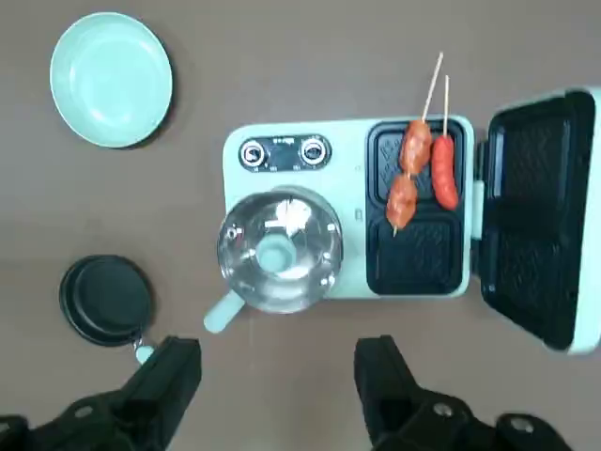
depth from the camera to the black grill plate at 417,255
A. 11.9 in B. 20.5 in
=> B. 20.5 in
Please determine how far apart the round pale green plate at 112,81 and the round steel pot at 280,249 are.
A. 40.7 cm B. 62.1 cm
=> A. 40.7 cm
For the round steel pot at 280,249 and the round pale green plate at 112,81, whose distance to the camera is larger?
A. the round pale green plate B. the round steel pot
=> A. the round pale green plate
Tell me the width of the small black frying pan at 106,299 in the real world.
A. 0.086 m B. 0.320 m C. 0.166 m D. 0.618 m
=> C. 0.166 m
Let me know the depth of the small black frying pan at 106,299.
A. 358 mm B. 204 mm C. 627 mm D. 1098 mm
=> C. 627 mm
